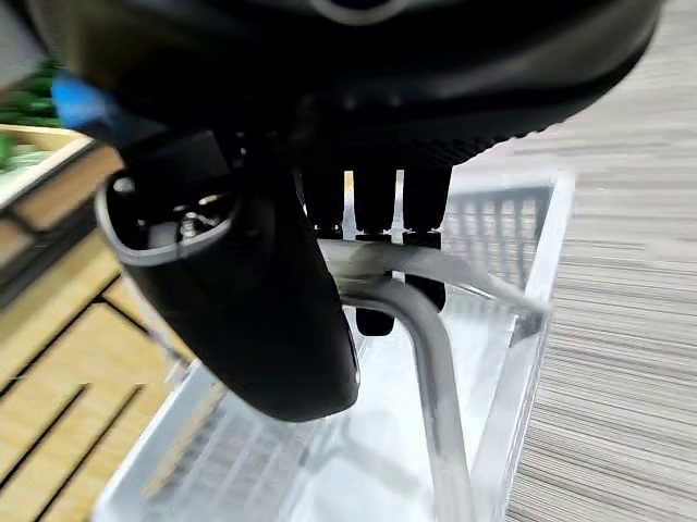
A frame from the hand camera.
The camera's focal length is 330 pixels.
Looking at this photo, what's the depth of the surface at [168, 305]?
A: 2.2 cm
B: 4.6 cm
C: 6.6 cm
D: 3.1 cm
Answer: C
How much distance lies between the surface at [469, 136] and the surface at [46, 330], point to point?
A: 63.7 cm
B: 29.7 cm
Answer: A
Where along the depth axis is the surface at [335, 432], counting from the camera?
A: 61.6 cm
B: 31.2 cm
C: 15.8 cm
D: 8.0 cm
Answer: B
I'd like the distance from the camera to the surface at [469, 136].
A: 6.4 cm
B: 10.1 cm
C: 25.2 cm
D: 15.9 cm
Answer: A
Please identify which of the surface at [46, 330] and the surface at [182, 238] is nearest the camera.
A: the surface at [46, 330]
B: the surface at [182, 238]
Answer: B
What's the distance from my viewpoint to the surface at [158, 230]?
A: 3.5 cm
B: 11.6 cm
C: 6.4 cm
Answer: C
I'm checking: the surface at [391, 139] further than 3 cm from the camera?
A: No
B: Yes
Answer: B
